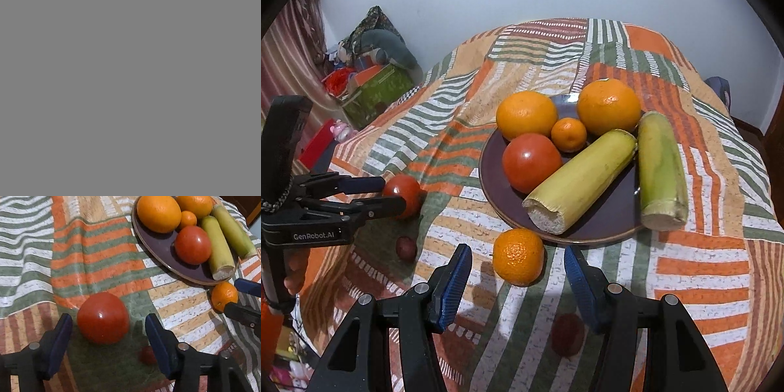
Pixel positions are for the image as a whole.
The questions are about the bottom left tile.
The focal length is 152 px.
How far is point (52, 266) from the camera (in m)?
0.168
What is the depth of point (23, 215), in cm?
21.5
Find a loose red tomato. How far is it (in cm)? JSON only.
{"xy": [103, 318], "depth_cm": 11.7}
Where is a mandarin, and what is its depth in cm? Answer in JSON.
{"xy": [224, 296], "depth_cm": 13.7}
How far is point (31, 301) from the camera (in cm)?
13.2
